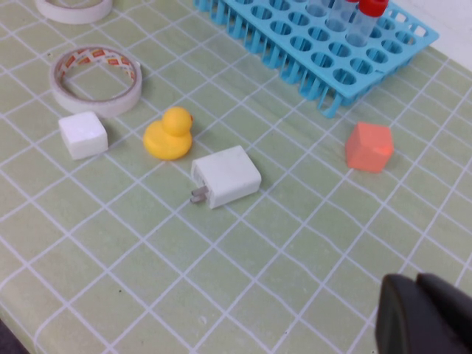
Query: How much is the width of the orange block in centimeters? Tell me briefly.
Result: Roughly 5.3 cm.
